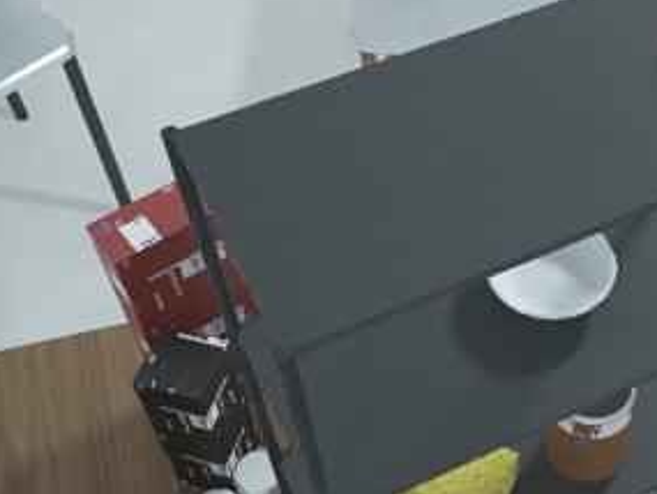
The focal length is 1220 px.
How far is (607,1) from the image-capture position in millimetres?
846

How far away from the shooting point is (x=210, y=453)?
1292 millimetres

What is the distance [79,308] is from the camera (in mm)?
2546

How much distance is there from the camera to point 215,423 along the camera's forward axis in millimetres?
1255

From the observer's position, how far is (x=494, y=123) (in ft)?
2.574

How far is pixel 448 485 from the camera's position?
105.3 centimetres

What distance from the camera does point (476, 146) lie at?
774mm
